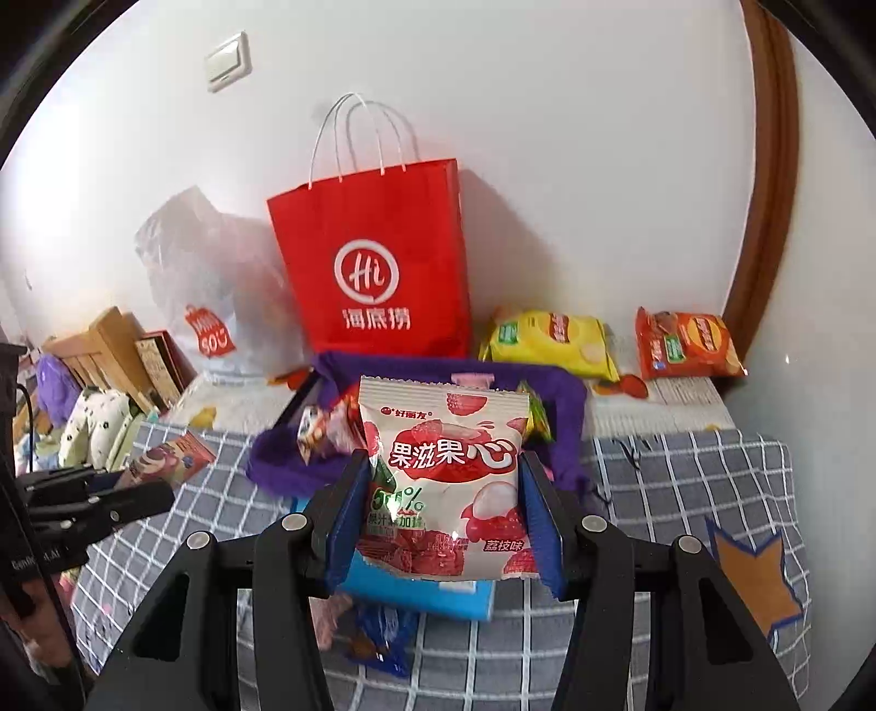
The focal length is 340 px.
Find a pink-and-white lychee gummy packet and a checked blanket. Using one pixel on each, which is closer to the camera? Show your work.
Pink-and-white lychee gummy packet: pixel (444, 482), depth ≈ 10.1 cm
Checked blanket: pixel (657, 493), depth ≈ 28.1 cm
Depths: 10.1 < 28.1
Closer: pink-and-white lychee gummy packet
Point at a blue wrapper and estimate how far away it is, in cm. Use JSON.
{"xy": [378, 640], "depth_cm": 19.8}
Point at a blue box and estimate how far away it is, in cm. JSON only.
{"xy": [422, 591], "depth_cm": 19.9}
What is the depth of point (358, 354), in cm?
45.9
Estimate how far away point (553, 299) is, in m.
0.49
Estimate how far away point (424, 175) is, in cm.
29.8
